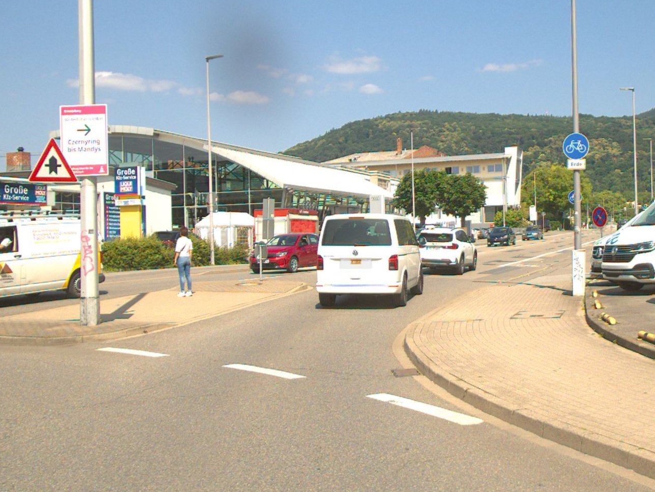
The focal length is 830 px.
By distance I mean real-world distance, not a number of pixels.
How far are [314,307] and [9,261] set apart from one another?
6.92m

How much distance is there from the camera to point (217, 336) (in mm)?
14178

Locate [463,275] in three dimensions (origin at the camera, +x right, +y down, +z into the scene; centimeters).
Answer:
(486, 101, 2926)

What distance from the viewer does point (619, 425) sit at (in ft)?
20.5

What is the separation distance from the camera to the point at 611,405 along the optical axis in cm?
695

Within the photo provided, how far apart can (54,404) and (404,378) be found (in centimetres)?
368

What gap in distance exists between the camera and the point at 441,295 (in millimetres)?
20658

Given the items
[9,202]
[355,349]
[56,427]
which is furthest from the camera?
[9,202]

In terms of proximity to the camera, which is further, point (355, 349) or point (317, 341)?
point (317, 341)

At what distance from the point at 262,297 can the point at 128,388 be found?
11477mm

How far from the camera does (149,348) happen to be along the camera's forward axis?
41.4ft

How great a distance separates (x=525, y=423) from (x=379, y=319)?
923 cm

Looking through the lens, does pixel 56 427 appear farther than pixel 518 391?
No

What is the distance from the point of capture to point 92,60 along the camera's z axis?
14974mm

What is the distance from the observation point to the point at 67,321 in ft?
56.2

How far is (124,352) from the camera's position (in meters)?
12.3

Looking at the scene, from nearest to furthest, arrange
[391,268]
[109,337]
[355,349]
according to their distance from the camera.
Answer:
[355,349] < [109,337] < [391,268]

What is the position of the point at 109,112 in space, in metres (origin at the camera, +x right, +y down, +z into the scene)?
(-3.80, -2.23, 14.82)

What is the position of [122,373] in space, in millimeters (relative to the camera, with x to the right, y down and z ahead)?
(-2452, 1457, 10209)

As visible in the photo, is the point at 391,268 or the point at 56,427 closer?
the point at 56,427

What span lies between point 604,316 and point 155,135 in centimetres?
6042

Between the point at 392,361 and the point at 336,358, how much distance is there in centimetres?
79

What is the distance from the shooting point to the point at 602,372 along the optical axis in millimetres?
8287
